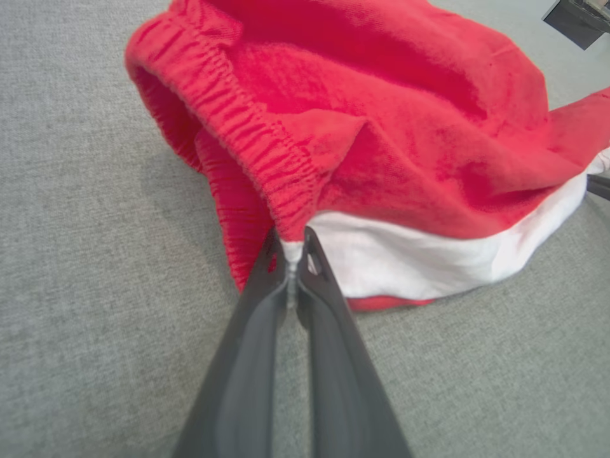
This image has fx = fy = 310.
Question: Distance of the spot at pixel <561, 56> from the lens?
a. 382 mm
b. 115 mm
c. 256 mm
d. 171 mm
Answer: a.

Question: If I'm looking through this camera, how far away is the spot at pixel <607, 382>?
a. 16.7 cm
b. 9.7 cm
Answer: a.

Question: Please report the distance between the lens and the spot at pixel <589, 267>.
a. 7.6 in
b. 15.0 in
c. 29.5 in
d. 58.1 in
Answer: a.

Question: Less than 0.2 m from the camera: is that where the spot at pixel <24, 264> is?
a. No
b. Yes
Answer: b.

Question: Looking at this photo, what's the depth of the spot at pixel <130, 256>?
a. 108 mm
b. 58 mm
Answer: a.

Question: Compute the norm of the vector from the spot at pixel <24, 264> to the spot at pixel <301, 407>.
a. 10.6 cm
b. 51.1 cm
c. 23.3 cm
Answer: a.

